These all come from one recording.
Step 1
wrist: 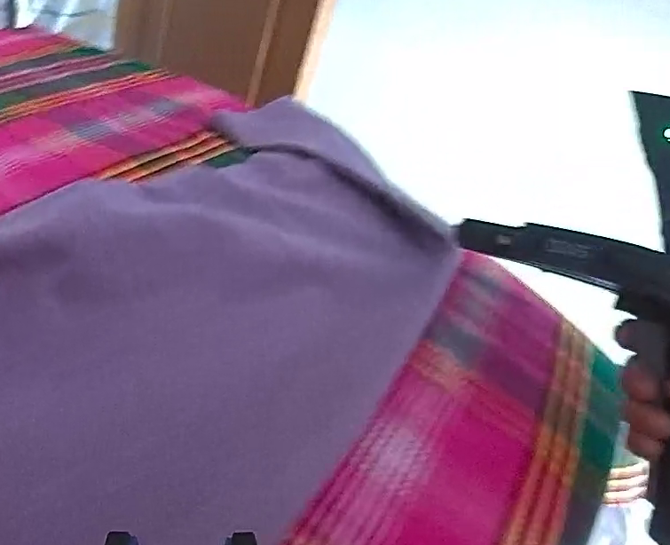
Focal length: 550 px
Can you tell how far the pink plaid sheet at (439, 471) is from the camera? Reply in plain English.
The image puts the pink plaid sheet at (439, 471) at a depth of 215 millimeters.

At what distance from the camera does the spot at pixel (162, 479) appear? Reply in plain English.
The spot at pixel (162, 479) sits 157 millimeters from the camera.

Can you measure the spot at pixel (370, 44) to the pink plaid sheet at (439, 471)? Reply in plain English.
Measured in 3D, the distance from the spot at pixel (370, 44) to the pink plaid sheet at (439, 471) is 1360 millimeters.

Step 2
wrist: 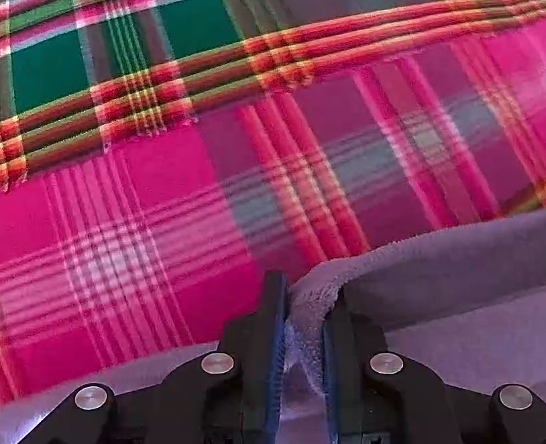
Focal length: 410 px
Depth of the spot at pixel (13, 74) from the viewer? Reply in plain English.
The spot at pixel (13, 74) is at a depth of 160 millimeters.

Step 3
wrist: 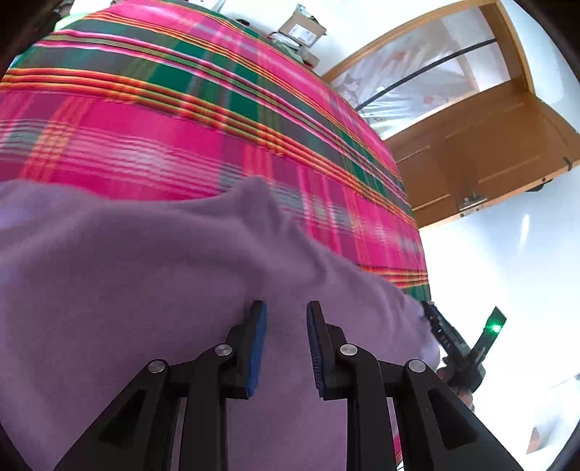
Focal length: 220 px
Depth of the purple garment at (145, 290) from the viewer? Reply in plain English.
In camera coordinates, the purple garment at (145, 290) has a depth of 82 millimeters.

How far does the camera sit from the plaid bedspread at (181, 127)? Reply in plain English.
The distance between the lens and the plaid bedspread at (181, 127) is 128 millimeters.

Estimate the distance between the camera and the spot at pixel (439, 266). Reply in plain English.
The distance from the camera to the spot at pixel (439, 266) is 1171 millimeters.

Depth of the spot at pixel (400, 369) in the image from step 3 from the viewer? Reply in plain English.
The distance between the camera and the spot at pixel (400, 369) in the image from step 3 comes out to 69 millimeters.

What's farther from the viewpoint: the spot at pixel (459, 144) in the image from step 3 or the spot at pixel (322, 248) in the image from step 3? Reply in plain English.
Ranking the spot at pixel (459, 144) in the image from step 3 and the spot at pixel (322, 248) in the image from step 3 by depth, the farther comes out as the spot at pixel (459, 144) in the image from step 3.

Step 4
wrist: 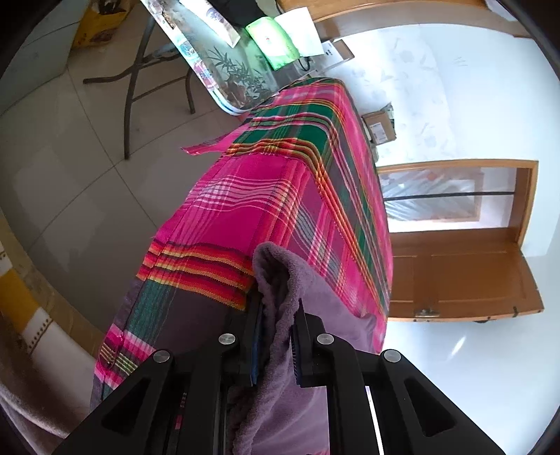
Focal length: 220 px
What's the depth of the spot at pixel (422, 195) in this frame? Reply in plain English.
The image puts the spot at pixel (422, 195) at a depth of 1611 millimeters.

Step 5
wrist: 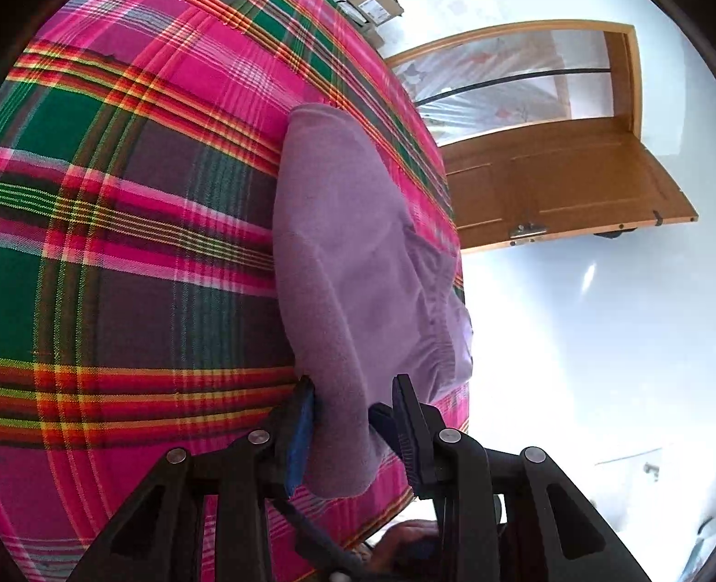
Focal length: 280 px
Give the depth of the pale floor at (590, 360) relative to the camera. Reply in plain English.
The pale floor at (590, 360) is at a depth of 1007 millimeters.

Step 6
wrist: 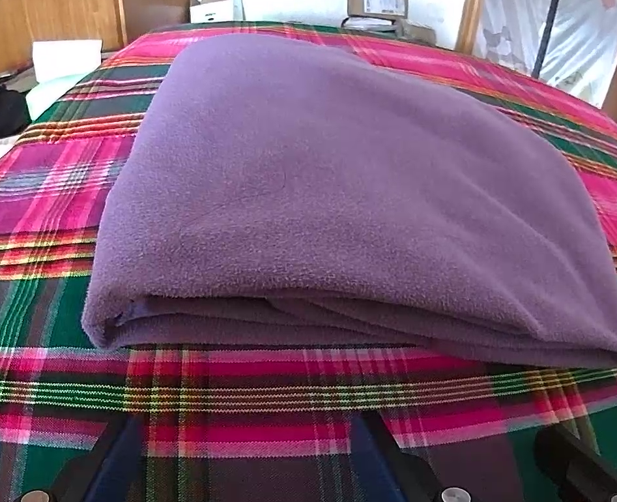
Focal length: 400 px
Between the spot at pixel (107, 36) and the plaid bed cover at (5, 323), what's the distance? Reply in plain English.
A string stretched from the spot at pixel (107, 36) to the plaid bed cover at (5, 323) would measure 1091 millimeters.

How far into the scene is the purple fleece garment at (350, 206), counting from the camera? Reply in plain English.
The image puts the purple fleece garment at (350, 206) at a depth of 148 millimeters.

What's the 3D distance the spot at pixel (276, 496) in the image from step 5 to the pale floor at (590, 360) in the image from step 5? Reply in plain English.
The direct distance between the spot at pixel (276, 496) in the image from step 5 and the pale floor at (590, 360) in the image from step 5 works out to 1533 millimeters.

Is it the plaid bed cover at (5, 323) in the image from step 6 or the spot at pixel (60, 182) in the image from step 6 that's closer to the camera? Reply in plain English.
The nearer to the camera, of the plaid bed cover at (5, 323) in the image from step 6 and the spot at pixel (60, 182) in the image from step 6, is the plaid bed cover at (5, 323) in the image from step 6.

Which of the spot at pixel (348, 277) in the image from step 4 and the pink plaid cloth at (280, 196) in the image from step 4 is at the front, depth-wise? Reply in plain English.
Out of the spot at pixel (348, 277) in the image from step 4 and the pink plaid cloth at (280, 196) in the image from step 4, closest to the camera is the pink plaid cloth at (280, 196) in the image from step 4.

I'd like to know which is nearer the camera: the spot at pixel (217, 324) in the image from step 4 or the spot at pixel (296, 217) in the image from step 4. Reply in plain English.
Measured from the camera, the closer of the spot at pixel (217, 324) in the image from step 4 and the spot at pixel (296, 217) in the image from step 4 is the spot at pixel (217, 324) in the image from step 4.

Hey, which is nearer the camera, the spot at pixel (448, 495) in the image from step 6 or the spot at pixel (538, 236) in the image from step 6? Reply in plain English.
Between the spot at pixel (538, 236) in the image from step 6 and the spot at pixel (448, 495) in the image from step 6, the nearer to the camera turns out to be the spot at pixel (448, 495) in the image from step 6.

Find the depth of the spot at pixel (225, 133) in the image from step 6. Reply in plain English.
Along the camera's viewing axis, the spot at pixel (225, 133) in the image from step 6 is 163 millimeters out.

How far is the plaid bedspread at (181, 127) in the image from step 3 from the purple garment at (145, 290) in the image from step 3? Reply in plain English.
The estimated distance from the purple garment at (145, 290) in the image from step 3 to the plaid bedspread at (181, 127) in the image from step 3 is 115 millimeters.

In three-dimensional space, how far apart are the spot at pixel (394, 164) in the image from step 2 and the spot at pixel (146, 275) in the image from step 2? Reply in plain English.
Measured in 3D, the distance from the spot at pixel (394, 164) in the image from step 2 to the spot at pixel (146, 275) in the image from step 2 is 120 millimeters.

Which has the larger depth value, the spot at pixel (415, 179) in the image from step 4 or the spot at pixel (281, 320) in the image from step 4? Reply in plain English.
Between the spot at pixel (415, 179) in the image from step 4 and the spot at pixel (281, 320) in the image from step 4, the one lying at greater depth is the spot at pixel (415, 179) in the image from step 4.

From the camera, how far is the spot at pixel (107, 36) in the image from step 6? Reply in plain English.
The range from the camera to the spot at pixel (107, 36) in the image from step 6 is 912 millimeters.

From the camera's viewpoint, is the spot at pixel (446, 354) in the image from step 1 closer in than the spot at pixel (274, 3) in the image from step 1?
yes

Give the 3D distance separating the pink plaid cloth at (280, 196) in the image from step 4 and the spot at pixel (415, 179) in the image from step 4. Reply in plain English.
The straight-line distance between the pink plaid cloth at (280, 196) in the image from step 4 and the spot at pixel (415, 179) in the image from step 4 is 1895 millimeters.

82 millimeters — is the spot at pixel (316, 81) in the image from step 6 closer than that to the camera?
no

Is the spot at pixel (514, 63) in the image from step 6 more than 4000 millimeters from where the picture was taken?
no

